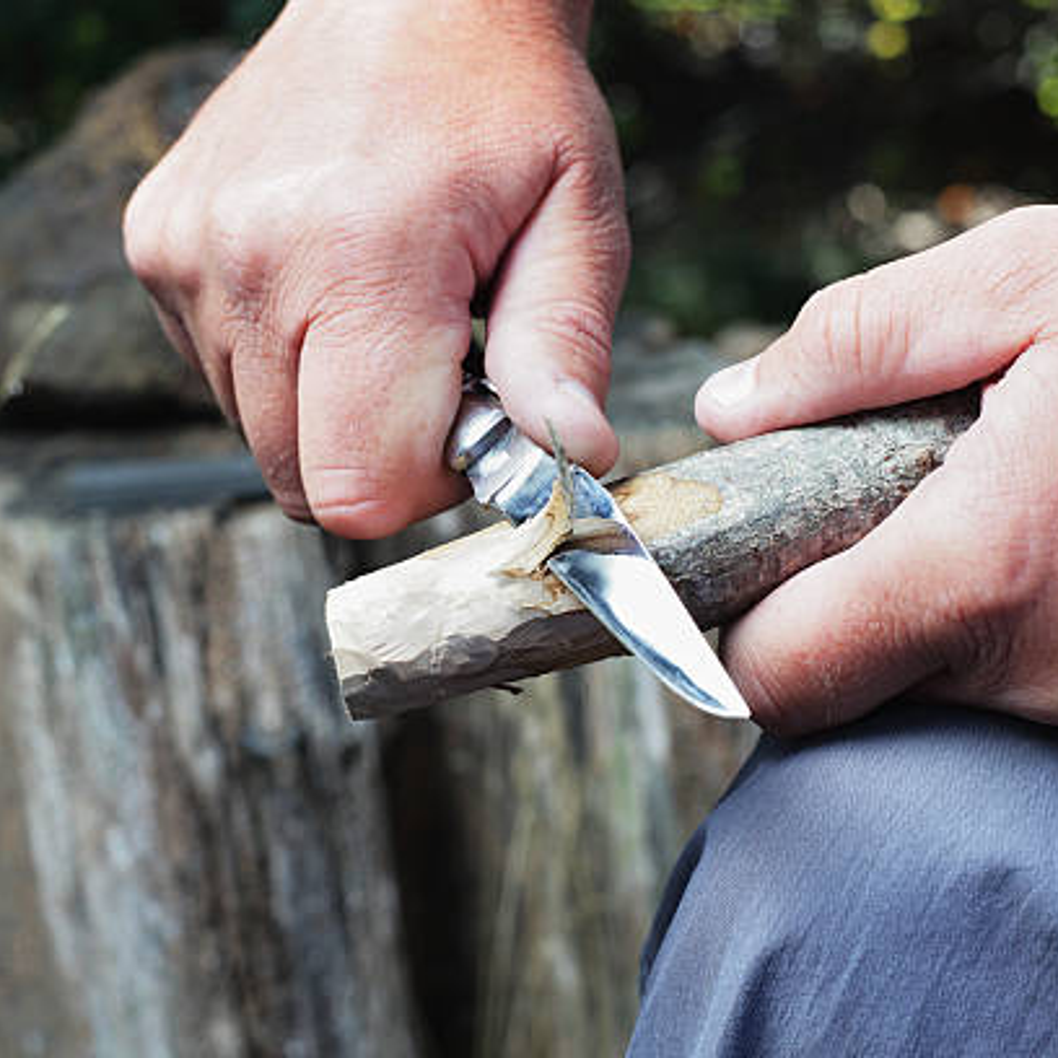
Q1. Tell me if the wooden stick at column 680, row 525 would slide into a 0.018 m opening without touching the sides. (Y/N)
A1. N.

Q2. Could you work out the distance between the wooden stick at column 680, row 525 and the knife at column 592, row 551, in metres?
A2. 0.020 m.

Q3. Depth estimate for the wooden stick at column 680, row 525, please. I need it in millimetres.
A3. 463 mm.

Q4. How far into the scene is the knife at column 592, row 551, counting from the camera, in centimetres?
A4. 45.5 cm.

